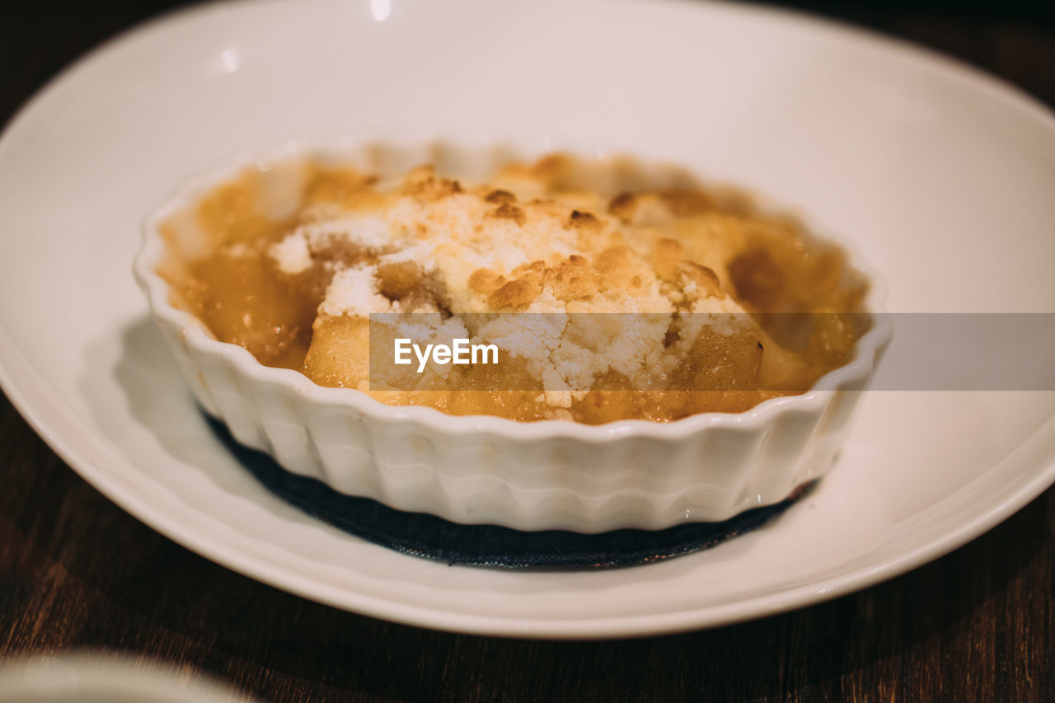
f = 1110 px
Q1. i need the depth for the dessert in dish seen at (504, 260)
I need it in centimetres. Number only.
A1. 21.5

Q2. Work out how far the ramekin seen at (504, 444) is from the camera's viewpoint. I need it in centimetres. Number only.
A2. 19.2

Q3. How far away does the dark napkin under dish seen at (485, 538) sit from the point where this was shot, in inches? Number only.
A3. 8.2

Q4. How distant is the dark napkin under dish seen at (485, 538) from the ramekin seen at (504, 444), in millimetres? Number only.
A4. 24

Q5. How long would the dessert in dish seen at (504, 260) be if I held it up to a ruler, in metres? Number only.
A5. 0.139

